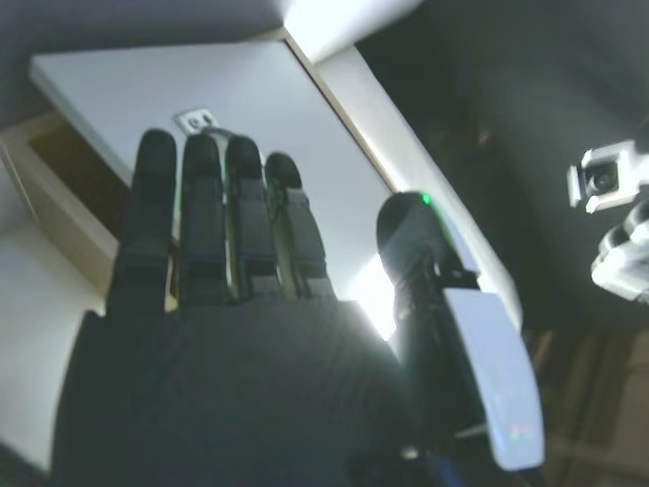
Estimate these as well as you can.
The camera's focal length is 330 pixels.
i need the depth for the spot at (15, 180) Around 10.3 inches
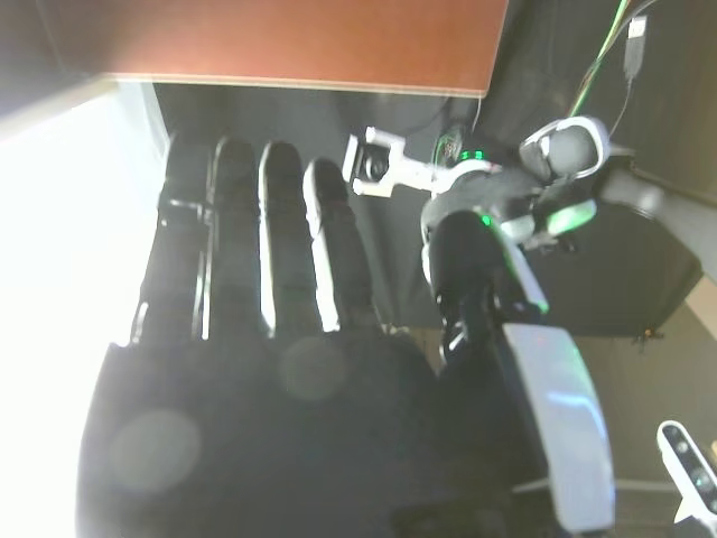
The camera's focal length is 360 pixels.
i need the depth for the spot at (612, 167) Around 19.0 inches
